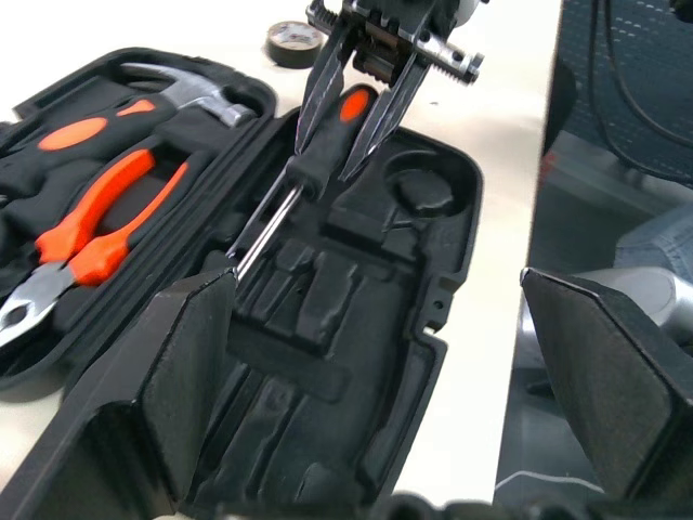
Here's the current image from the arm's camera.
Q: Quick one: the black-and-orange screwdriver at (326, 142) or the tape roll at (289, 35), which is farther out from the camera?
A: the tape roll
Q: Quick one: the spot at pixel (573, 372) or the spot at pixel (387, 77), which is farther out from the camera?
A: the spot at pixel (387, 77)
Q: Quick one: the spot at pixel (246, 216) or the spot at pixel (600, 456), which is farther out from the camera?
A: the spot at pixel (246, 216)
